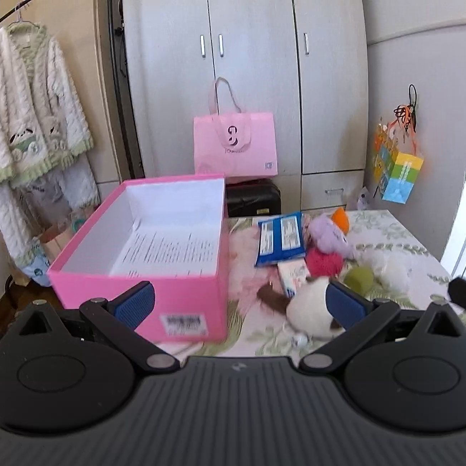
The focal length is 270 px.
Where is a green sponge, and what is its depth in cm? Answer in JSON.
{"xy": [358, 279], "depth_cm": 33.0}
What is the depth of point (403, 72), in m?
0.764
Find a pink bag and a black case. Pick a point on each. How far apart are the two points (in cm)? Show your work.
Pink bag: at (233, 144), depth ≈ 99.1 cm
Black case: at (253, 198), depth ≈ 99.1 cm
Difference across the image ≈ 21.8 cm
Depth difference = 99.1 − 99.1 = 0.0 cm
Straight-line distance = √(difference across the image² + depth difference²) = √(21.8² + 0.0²) = 21.8 cm
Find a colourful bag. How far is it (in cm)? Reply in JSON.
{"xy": [398, 162], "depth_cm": 75.2}
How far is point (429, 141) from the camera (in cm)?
69.3
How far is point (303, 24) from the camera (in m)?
0.870
